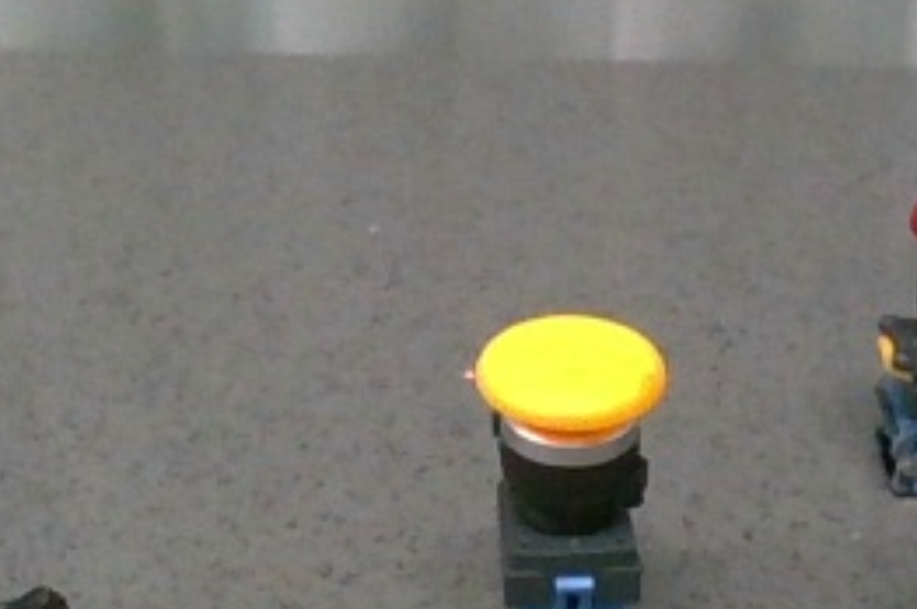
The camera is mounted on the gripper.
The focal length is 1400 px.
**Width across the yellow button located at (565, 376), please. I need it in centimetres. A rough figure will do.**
4 centimetres.

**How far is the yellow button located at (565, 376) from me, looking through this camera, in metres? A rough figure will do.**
0.28 metres.

